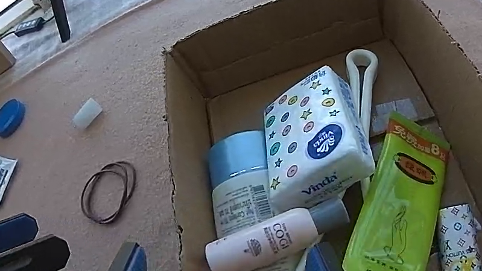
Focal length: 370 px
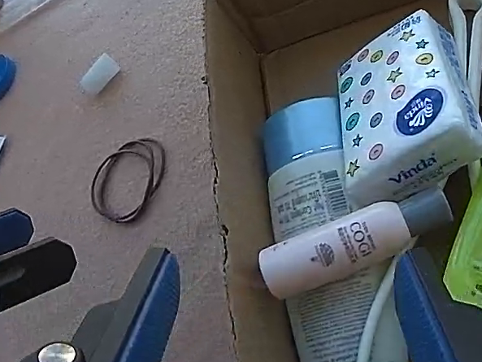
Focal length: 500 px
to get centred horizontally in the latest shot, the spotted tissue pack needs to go left.
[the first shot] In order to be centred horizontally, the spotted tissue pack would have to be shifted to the left.
